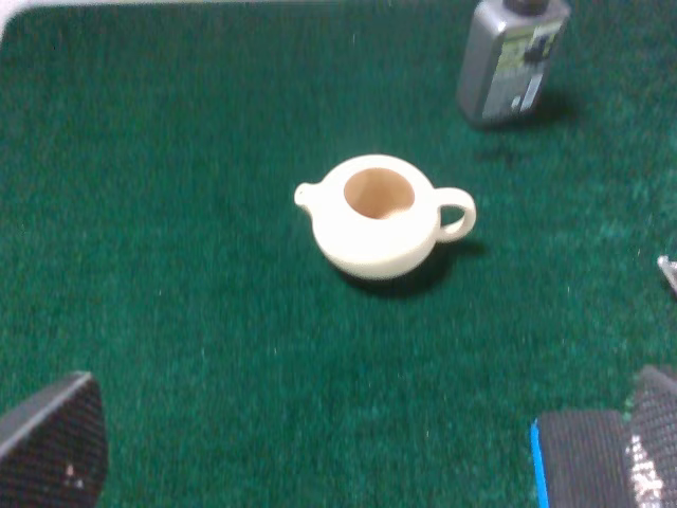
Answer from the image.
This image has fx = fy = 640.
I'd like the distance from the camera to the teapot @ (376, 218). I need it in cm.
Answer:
about 44.2 centimetres
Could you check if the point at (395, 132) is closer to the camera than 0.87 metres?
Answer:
yes
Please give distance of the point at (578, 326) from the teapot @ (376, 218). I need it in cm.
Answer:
about 14.9 centimetres
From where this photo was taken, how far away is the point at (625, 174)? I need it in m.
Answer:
about 0.495 metres
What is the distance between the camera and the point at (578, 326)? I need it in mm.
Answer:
about 416 millimetres
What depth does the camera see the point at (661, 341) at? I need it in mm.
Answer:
about 410 millimetres
